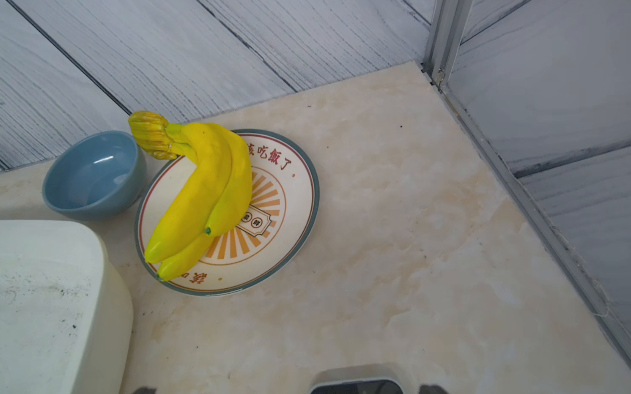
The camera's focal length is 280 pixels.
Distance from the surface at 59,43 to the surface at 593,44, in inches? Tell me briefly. Around 21.7 inches.
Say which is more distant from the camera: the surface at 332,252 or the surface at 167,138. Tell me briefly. Farther: the surface at 167,138
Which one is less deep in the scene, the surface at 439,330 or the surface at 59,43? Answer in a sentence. The surface at 439,330 is the nearer one.
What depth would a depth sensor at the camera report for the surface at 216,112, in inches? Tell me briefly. Roughly 17.2 inches.
